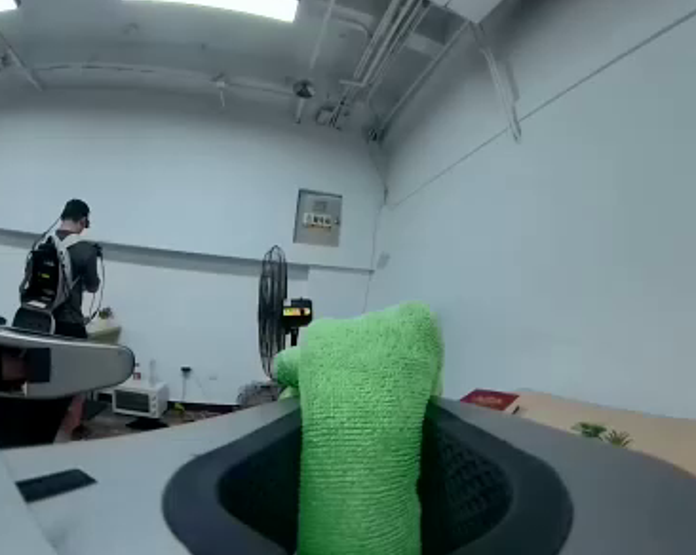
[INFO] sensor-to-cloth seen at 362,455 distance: 8 cm
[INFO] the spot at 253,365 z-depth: 270 cm
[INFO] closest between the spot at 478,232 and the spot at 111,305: The spot at 478,232
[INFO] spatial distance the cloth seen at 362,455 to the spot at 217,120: 335 cm
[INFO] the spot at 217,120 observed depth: 265 cm
